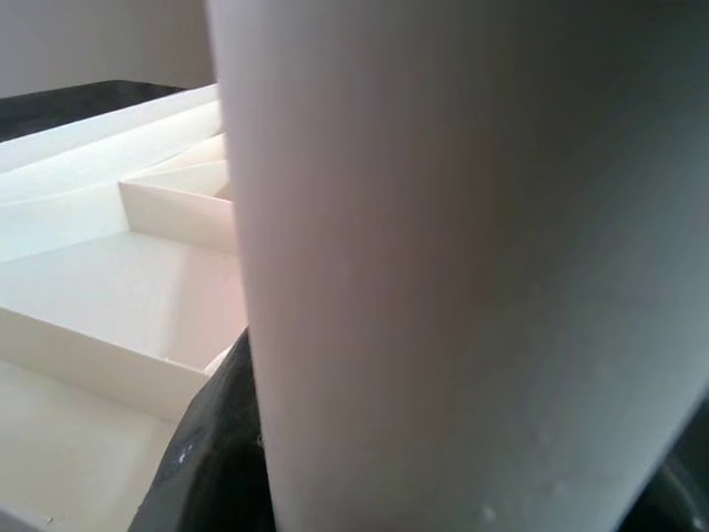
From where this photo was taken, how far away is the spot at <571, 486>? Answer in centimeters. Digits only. 6.0
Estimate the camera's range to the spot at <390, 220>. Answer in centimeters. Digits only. 4.9
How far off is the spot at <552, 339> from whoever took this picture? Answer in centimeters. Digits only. 5.1
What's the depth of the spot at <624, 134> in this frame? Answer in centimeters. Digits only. 4.3
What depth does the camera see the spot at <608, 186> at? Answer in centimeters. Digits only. 4.5
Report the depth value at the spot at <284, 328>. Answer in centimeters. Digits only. 6.3
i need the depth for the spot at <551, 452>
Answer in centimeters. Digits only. 5.8
